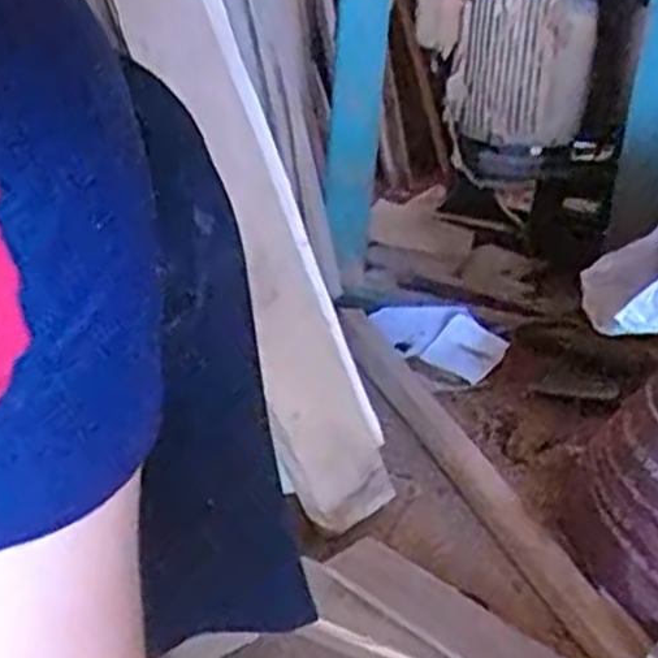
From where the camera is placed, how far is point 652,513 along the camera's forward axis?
2.656 ft

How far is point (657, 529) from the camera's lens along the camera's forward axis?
79.9 centimetres

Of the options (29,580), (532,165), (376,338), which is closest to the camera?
(29,580)

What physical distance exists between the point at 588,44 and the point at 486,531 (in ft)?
2.548

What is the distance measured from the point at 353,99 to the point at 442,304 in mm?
341

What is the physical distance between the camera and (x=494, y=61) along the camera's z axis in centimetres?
137.8

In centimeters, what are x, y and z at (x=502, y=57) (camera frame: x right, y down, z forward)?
(25.1, -39.2, 136.9)

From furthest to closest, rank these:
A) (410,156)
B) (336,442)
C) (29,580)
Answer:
1. (410,156)
2. (336,442)
3. (29,580)

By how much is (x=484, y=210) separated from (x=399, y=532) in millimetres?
1101

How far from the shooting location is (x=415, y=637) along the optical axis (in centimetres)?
78.7

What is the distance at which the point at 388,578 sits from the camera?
847mm

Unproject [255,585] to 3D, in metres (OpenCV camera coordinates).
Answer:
(-0.038, 0.132, 0.489)

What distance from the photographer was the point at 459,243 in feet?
5.750

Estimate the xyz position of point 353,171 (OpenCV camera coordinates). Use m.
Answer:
(0.037, -0.242, 1.459)

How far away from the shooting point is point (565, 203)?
69.30 inches

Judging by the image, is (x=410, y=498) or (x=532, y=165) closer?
(x=410, y=498)

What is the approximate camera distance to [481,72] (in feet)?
4.579

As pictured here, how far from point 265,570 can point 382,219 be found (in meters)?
1.478

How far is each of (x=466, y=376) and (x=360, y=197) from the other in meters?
0.344

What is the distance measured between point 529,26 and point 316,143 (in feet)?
1.242

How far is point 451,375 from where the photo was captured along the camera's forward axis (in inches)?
51.01

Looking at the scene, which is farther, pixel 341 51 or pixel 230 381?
pixel 341 51

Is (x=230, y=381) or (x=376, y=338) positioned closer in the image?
(x=230, y=381)
